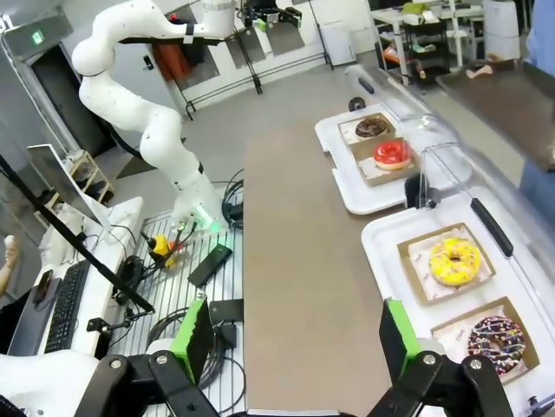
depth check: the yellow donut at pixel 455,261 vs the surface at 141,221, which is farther surface at 141,221
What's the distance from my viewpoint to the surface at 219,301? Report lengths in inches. 31.3
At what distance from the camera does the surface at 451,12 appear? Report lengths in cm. 250.9
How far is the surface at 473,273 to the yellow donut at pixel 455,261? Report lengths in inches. 1.5
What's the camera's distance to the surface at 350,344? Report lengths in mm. 474
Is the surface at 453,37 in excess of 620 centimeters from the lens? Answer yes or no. No.
